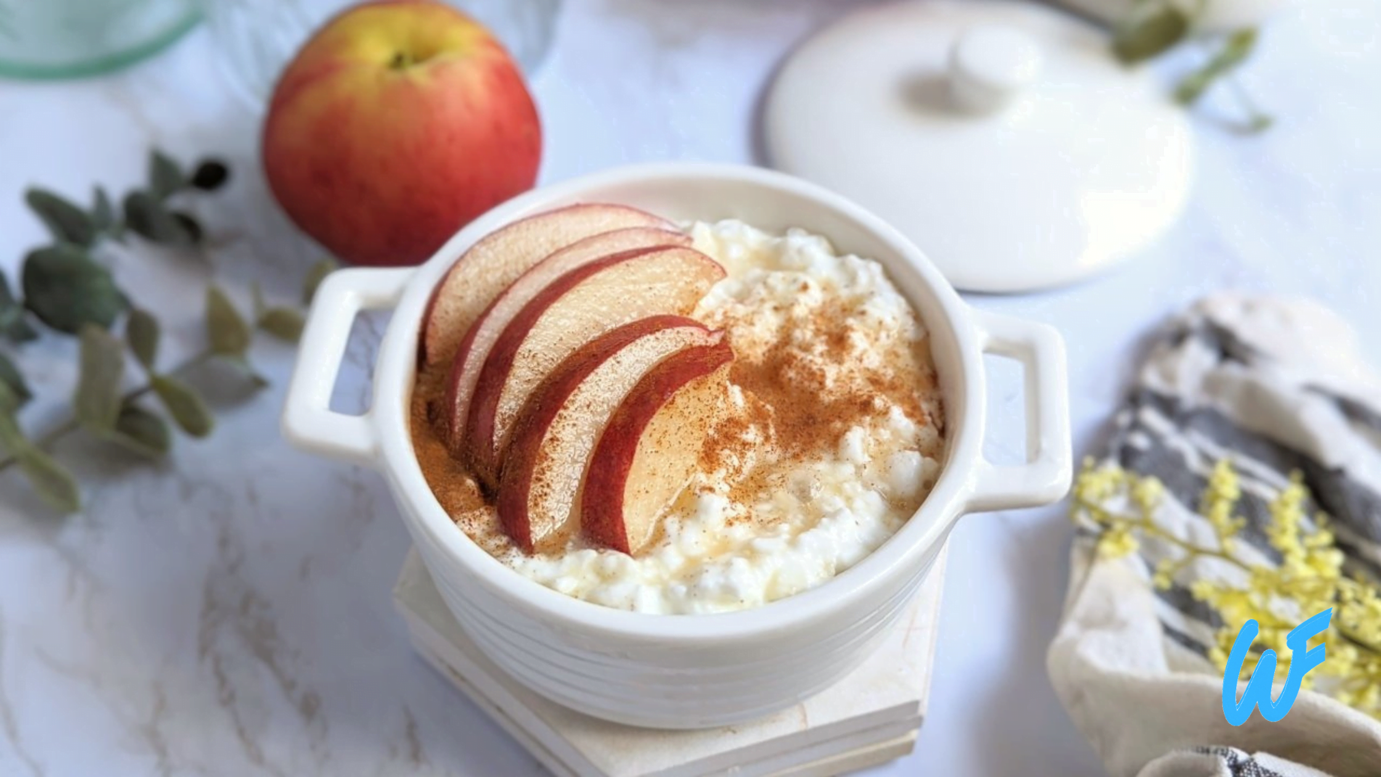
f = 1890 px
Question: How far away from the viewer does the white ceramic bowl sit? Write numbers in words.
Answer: Thirty-nine centimetres

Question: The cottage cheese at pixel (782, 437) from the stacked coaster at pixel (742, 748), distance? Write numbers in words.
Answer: Seven centimetres

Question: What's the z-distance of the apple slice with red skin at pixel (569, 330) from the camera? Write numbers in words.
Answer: Forty-four centimetres

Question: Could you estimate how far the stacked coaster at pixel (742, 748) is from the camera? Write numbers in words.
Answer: Forty-five centimetres

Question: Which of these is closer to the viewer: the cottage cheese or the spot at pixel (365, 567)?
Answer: The cottage cheese

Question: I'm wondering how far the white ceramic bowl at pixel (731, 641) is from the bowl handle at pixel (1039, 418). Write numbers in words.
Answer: Nine centimetres

